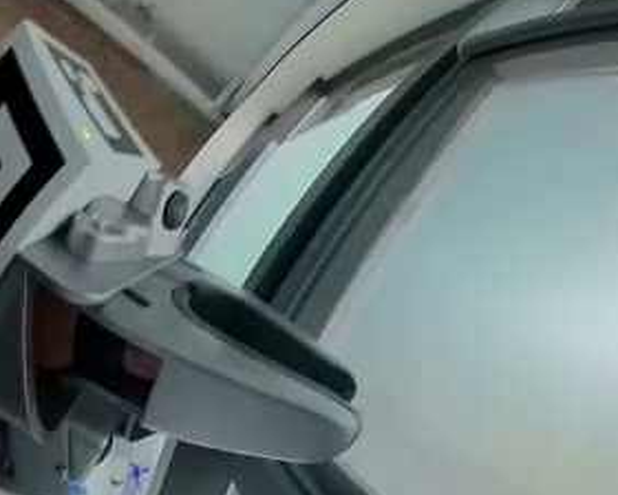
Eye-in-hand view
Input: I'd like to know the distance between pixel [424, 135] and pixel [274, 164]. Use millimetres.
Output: 1310 mm
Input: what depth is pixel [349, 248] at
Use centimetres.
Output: 55.6 cm
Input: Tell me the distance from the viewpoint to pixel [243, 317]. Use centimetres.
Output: 19.2 cm
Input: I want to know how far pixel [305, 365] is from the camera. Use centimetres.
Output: 18.6 cm
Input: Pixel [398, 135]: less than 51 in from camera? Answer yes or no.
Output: yes
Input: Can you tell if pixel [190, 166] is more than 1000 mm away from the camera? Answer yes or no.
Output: yes
